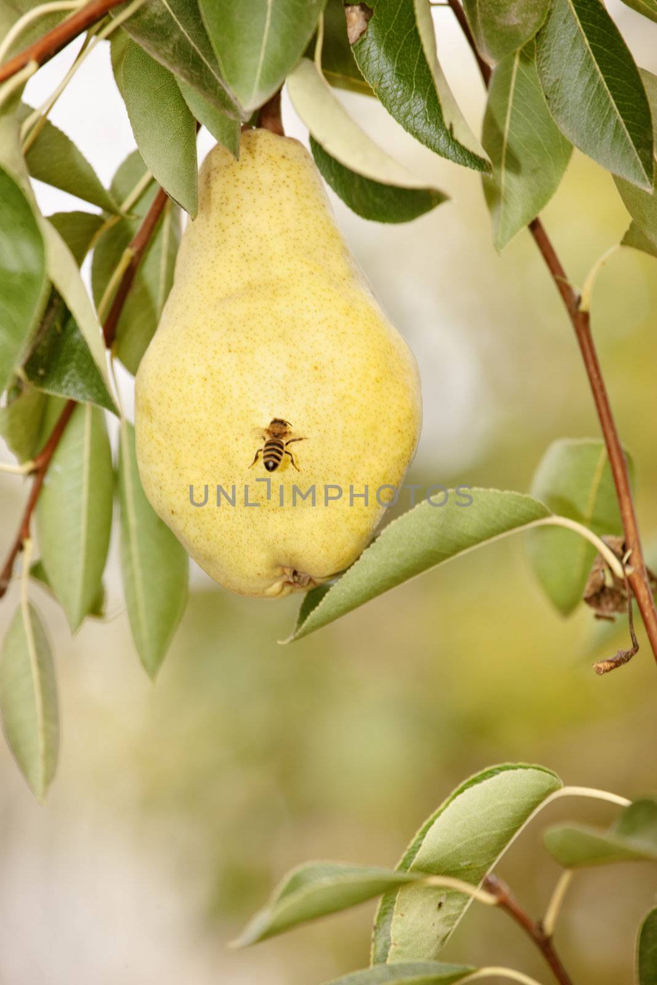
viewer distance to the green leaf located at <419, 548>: 13.1 in
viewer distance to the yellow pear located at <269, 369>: 12.7 in
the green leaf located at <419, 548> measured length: 2.6 in
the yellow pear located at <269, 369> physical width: 2.6 in
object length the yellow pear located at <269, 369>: 4.3 in
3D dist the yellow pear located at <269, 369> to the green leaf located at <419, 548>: 2.2 in
